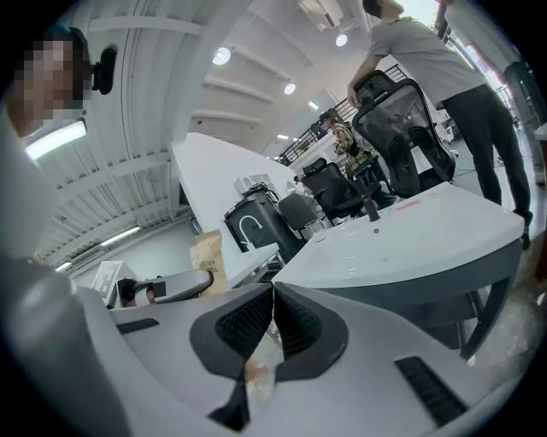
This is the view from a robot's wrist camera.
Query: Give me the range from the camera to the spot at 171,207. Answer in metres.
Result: 2.956 metres
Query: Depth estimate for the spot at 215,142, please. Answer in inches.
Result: 109.1 inches
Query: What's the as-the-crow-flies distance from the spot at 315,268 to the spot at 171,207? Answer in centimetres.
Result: 392.0 centimetres
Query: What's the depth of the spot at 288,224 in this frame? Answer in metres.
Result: 1.572 metres
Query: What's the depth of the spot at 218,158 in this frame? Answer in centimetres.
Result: 261.4 centimetres
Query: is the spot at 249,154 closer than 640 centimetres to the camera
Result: yep
